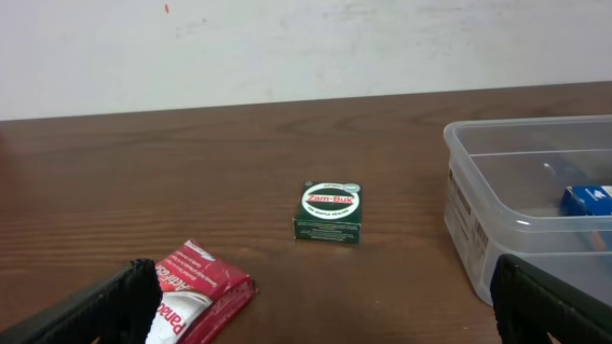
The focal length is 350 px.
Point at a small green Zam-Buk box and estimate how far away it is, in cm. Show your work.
Location: (327, 220)
Endpoints: (298, 209), (360, 214)
Span in the image = √((360 − 298)² + (214 − 209)²) = 62 px
Physical span ≈ 5.8 cm
Depth = focal length × physical span ÷ span in the image = 350 × 5.8 ÷ 62 = 32.7 cm
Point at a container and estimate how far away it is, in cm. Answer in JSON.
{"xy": [521, 159], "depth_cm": 32.5}
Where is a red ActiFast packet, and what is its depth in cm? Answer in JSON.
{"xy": [207, 288], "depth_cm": 24.9}
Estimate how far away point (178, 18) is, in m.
0.538
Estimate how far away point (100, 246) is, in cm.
34.2
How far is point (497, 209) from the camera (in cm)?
21.7
